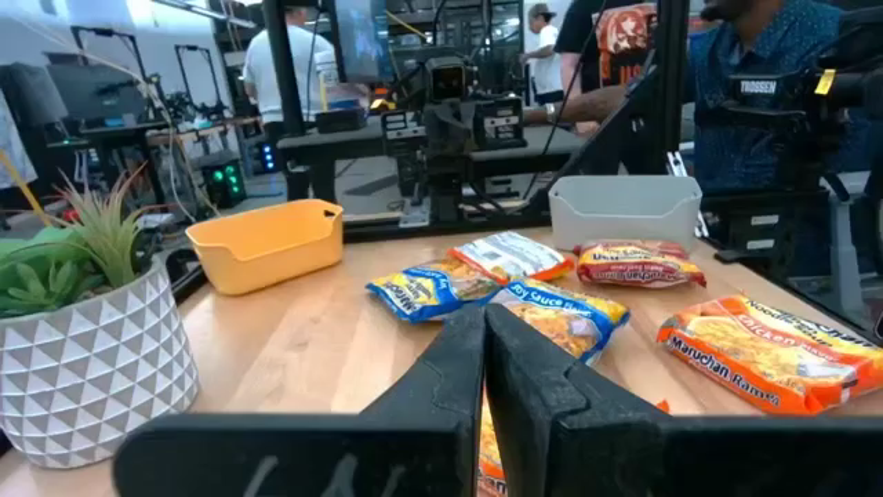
<question>Would you mind estimating how wide the yellow bin at (301, 247) is in cm?</question>
<answer>Somewhere near 18.5 centimetres.</answer>
<question>How far does the camera sit from the blue-and-yellow noodle packet at (577, 318) in cm?</question>
<answer>Around 37.8 centimetres.</answer>
